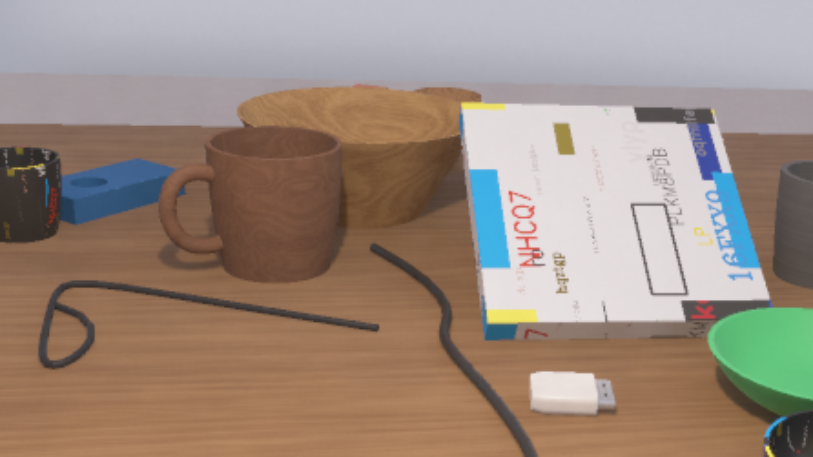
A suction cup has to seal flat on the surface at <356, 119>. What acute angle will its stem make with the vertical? 60 deg
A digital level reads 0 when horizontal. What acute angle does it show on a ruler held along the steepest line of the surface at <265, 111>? 60 deg
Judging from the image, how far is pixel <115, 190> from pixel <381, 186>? 18.7 centimetres
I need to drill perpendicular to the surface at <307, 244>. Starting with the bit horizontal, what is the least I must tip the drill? 8 deg
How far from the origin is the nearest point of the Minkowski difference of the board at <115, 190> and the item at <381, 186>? 6.5 centimetres
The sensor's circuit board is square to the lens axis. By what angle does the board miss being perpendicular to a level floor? 19 deg
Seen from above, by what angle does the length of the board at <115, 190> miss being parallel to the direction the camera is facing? 37 deg
